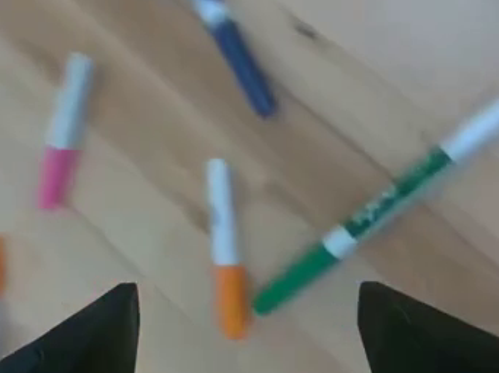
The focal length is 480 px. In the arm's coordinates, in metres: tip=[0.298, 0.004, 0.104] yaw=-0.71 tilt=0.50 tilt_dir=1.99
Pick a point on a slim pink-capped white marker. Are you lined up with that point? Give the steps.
Slim pink-capped white marker: at (63, 139)
Where the gripper would land: (335, 226)
Error right in the image ≈ -0.147 m
Error up in the image ≈ 0.037 m
Image right, in the arm's axes = (cos(yaw), sin(yaw)) = (cos(-0.71), sin(-0.71)) = (0.758, -0.652)
Image up, in the arm's axes = (-sin(yaw), cos(yaw)) = (0.652, 0.758)
Move = error right * image right + error up * image up = -0.147 * (0.758, -0.652) + 0.037 * (0.652, 0.758) = (-0.087, 0.124) m
Goal = tip + move = (0.298, 0.004) + (-0.087, 0.124) = (0.211, 0.128) m
Distance to move = sqrt((-0.087)^2 + 0.124^2) = 0.151 m
Lined up (within 0.02 m)? 0.151 >= 0.02, so no
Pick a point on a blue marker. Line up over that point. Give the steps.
Blue marker: at (212, 10)
Where the gripper would land: (335, 226)
Error right in the image ≈ -0.058 m
Error up in the image ≈ 0.093 m
Image right, in the arm's axes = (cos(yaw), sin(yaw)) = (cos(-0.71), sin(-0.71)) = (0.758, -0.652)
Image up, in the arm's axes = (-sin(yaw), cos(yaw)) = (0.652, 0.758)
Move = error right * image right + error up * image up = -0.058 * (0.758, -0.652) + 0.093 * (0.652, 0.758) = (0.017, 0.108) m
Goal = tip + move = (0.298, 0.004) + (0.017, 0.108) = (0.315, 0.112) m
Distance to move = sqrt(0.017^2 + 0.108^2) = 0.109 m
Already lined up (within 0.02 m)? 0.109 >= 0.02, so no
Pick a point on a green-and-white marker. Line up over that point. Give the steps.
Green-and-white marker: at (488, 124)
Where the gripper would land: (335, 226)
Error right in the image ≈ 0.054 m
Error up in the image ≈ 0.042 m
Image right, in the arm's axes = (cos(yaw), sin(yaw)) = (cos(-0.71), sin(-0.71)) = (0.758, -0.652)
Image up, in the arm's axes = (-sin(yaw), cos(yaw)) = (0.652, 0.758)
Move = error right * image right + error up * image up = 0.054 * (0.758, -0.652) + 0.042 * (0.652, 0.758) = (0.068, -0.003) m
Goal = tip + move = (0.298, 0.004) + (0.068, -0.003) = (0.366, 0.001) m
Distance to move = sqrt(0.068^2 + (-0.003)^2) = 0.068 m
Already lined up (within 0.02 m)? 0.068 >= 0.02, so no
